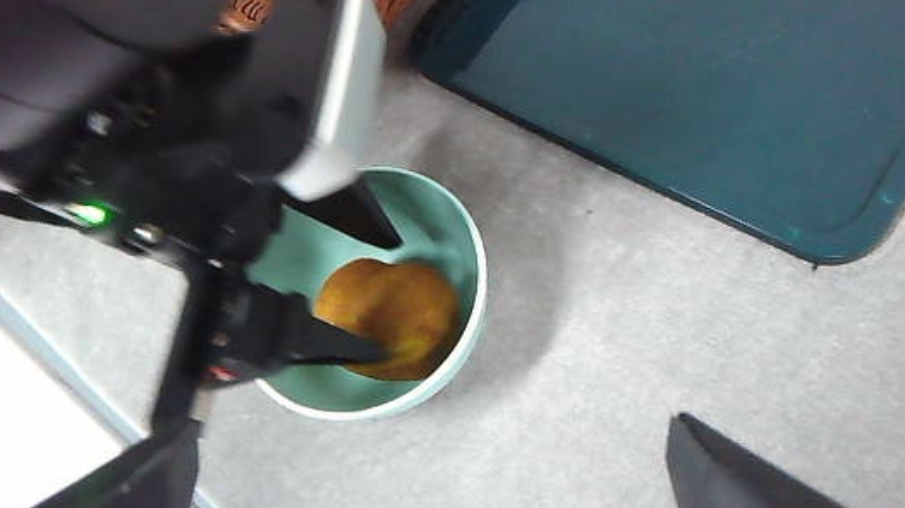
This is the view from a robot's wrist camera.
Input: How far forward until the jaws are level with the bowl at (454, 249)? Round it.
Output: About 24 cm along the axis.
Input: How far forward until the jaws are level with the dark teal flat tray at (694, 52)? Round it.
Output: About 31 cm along the axis.
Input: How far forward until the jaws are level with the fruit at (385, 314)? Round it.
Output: About 21 cm along the axis.
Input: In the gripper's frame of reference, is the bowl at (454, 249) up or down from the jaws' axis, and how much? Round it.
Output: The TCP, moving up or down in gripper coordinates to center on the bowl at (454, 249), needs to go 6 cm down.
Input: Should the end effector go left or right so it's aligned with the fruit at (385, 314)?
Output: Left, I think.
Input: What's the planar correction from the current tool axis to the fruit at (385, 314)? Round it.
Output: Move the gripper 2 cm left and 8 cm down.
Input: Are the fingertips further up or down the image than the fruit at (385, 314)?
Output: In the image, the fingertips appear further down.
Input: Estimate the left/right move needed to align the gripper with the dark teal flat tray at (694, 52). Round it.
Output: I'd say 13 cm right.
